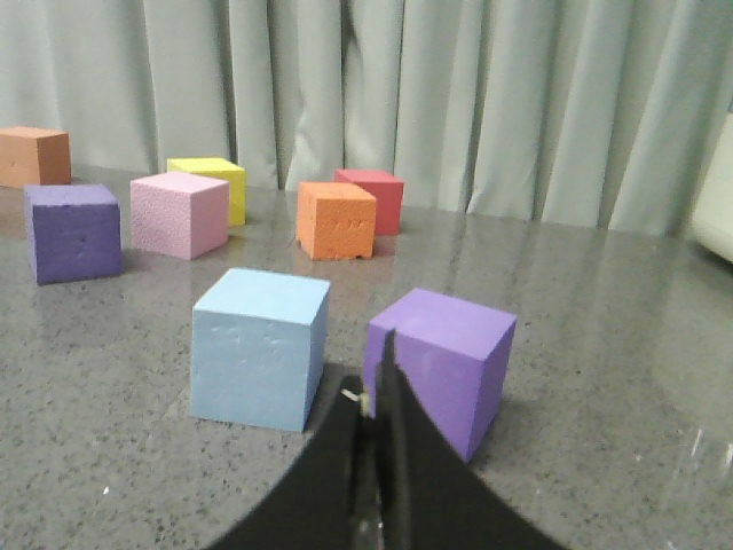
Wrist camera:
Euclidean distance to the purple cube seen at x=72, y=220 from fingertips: 37.4 cm.
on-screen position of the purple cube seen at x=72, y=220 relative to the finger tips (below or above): Above.
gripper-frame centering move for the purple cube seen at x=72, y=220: 21.8 cm left, 4.7 cm down.
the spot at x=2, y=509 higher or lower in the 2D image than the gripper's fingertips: Lower.
